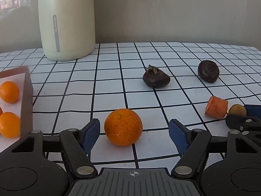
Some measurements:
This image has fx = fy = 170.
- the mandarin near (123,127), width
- 1.5 inches
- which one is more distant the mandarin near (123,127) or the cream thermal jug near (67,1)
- the cream thermal jug
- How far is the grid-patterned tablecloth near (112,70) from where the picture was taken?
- 12.5 inches
